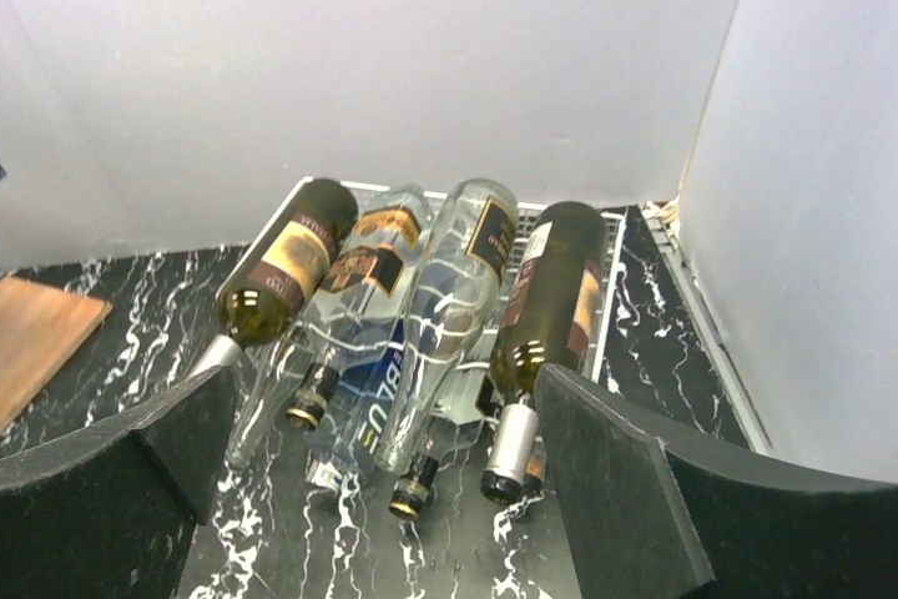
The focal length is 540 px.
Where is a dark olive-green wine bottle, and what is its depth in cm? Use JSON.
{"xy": [546, 331], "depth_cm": 42.9}
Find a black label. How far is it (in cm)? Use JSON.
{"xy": [366, 262], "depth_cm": 50.6}
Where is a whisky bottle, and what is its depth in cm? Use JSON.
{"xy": [462, 271], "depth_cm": 48.8}
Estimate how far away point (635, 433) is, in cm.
9.0
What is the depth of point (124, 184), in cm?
76.0
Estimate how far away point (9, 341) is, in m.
0.740
